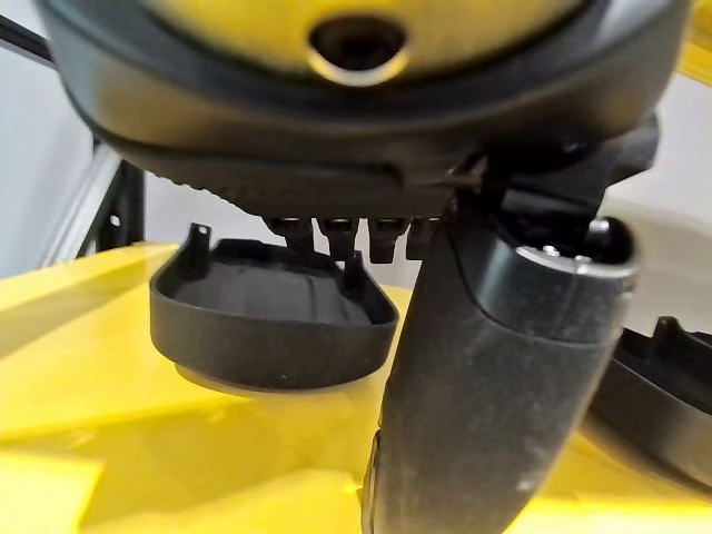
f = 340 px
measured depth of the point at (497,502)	7.2 cm.
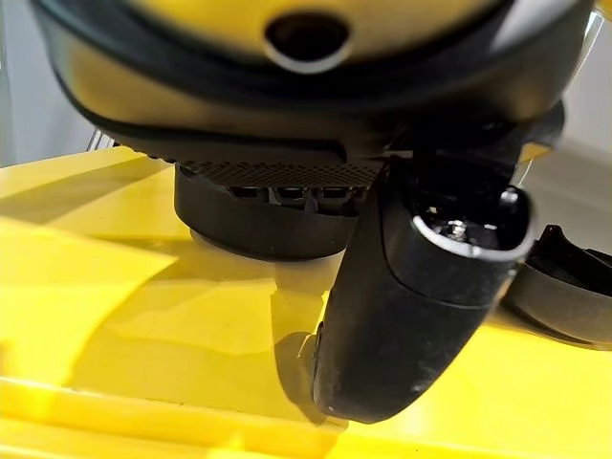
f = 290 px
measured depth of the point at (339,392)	8.0 cm.
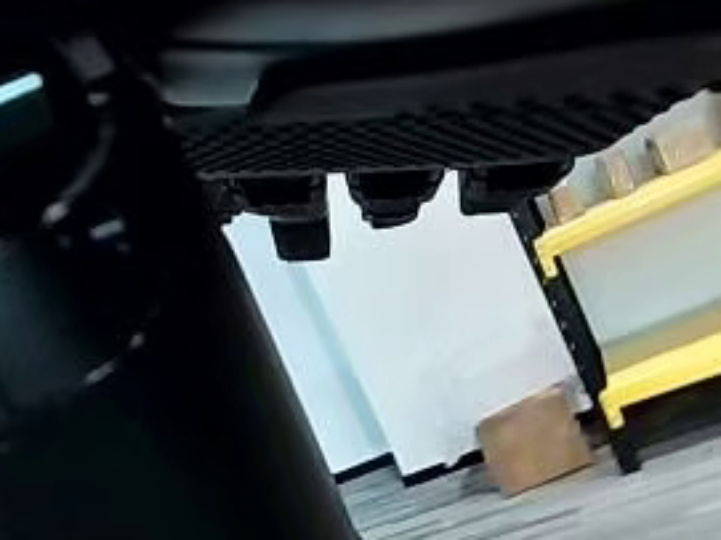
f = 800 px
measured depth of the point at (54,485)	5.6 cm.
